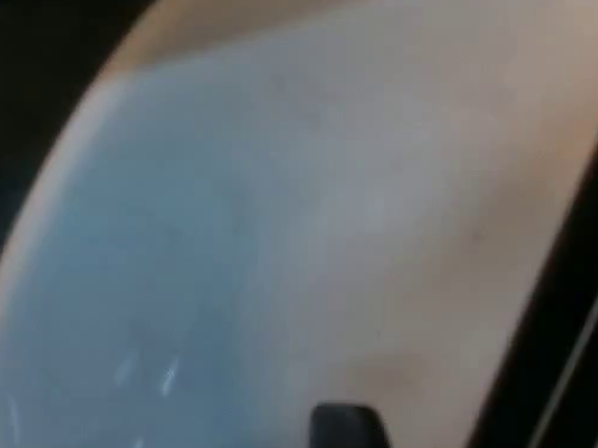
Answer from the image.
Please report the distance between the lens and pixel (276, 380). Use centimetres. 16.1
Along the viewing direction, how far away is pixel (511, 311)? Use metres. 0.156
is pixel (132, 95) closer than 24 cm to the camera yes
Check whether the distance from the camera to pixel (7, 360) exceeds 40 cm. no
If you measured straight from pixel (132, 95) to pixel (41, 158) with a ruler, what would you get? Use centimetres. 3.5
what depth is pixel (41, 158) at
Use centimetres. 16.5
